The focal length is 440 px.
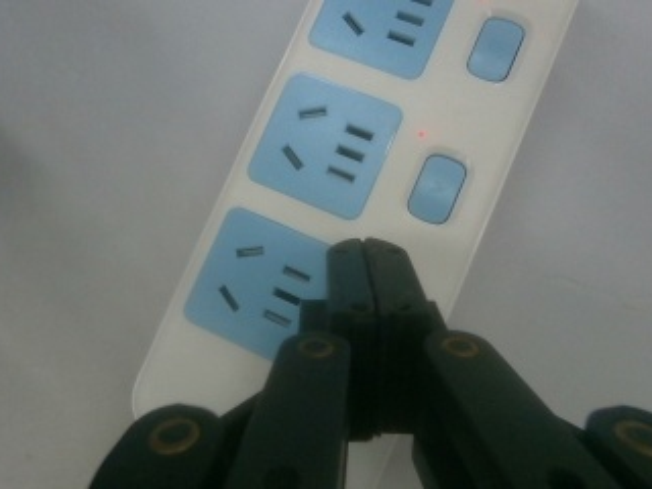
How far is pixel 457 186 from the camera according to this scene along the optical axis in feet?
0.382

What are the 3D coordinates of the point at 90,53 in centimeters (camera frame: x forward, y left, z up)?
(16.5, 8.9, 7.2)

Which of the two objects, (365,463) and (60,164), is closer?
(365,463)

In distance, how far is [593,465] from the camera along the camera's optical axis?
4.8cm

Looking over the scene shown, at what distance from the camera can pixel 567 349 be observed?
0.448 ft

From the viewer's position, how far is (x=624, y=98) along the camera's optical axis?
14.3 centimetres

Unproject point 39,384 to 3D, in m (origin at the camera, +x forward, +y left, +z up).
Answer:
(0.153, 0.100, -0.049)

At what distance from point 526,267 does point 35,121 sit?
182 mm

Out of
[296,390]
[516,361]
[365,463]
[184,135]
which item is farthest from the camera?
[184,135]

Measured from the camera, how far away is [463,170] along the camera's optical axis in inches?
4.60

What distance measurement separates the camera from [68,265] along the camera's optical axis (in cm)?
15.7

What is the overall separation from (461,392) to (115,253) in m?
0.134

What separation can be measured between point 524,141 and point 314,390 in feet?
0.393

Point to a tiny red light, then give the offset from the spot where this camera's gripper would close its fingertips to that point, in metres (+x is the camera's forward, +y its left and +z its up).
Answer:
(422, 133), offset (0.007, -0.018, 0.036)

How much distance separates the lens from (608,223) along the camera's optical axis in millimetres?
139

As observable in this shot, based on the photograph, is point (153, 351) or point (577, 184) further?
point (577, 184)

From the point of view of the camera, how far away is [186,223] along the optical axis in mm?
154

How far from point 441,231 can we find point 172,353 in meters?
0.079
